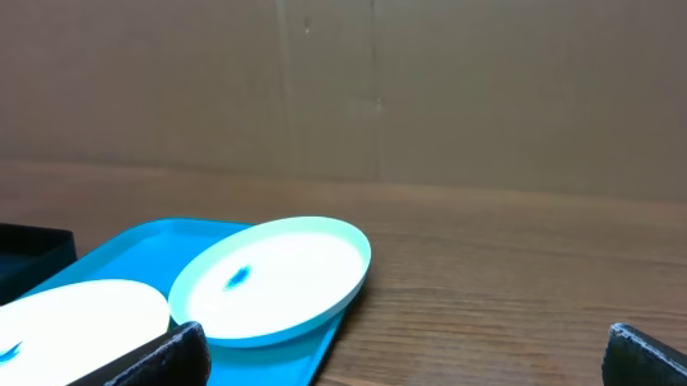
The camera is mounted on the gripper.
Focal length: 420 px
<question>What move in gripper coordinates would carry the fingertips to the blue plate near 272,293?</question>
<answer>Go 12.8 cm to the left, 18.0 cm down and 24.6 cm forward.</answer>
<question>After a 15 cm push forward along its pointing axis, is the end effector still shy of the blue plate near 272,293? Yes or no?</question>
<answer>Yes</answer>
